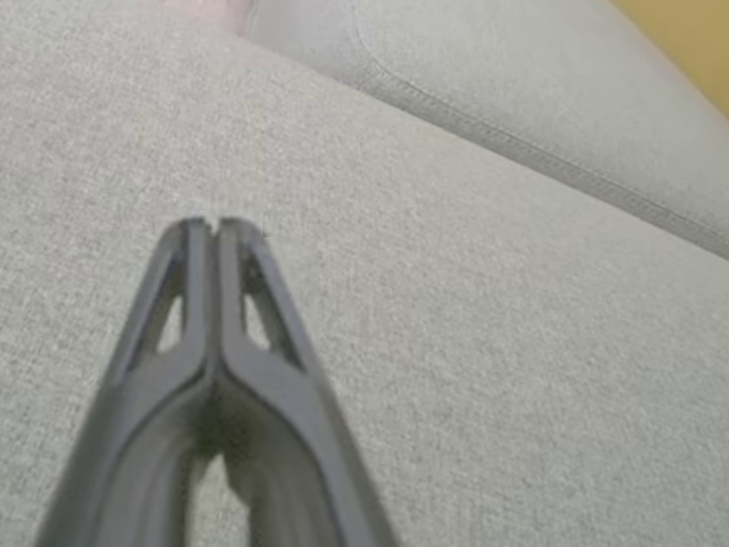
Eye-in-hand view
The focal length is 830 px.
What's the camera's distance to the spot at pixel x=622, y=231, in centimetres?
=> Its depth is about 48.7 centimetres.
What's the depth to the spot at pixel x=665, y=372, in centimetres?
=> I'd say 35.8 centimetres.
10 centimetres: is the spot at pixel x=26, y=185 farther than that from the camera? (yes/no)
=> Yes.
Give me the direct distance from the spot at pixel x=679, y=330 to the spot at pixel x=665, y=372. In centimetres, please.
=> It comes to 4.6 centimetres.
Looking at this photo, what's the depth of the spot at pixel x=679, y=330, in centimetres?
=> 39.7 centimetres or so.
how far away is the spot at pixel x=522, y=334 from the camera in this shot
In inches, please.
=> 12.7 inches from the camera.
